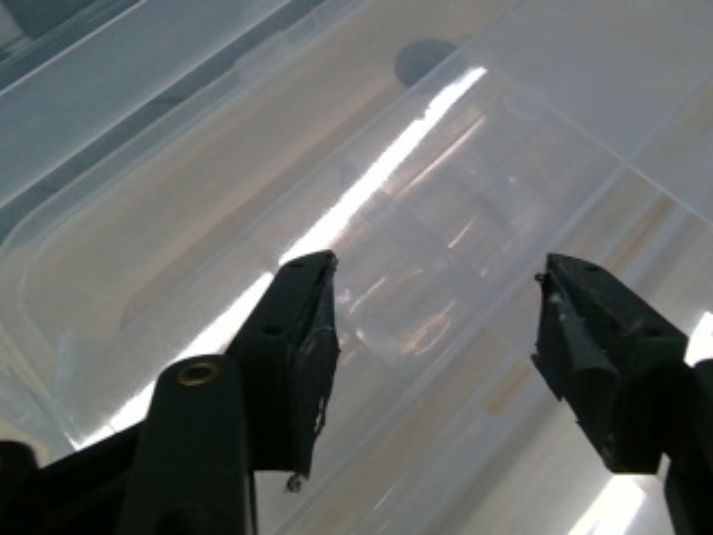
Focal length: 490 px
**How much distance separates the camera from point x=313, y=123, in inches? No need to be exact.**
13 inches

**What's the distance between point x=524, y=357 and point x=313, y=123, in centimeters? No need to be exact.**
20 centimeters

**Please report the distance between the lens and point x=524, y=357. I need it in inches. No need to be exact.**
10 inches

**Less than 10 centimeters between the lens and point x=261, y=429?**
Yes

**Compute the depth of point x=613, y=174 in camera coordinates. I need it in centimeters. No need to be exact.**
29 centimeters

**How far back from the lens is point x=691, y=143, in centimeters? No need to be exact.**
29 centimeters

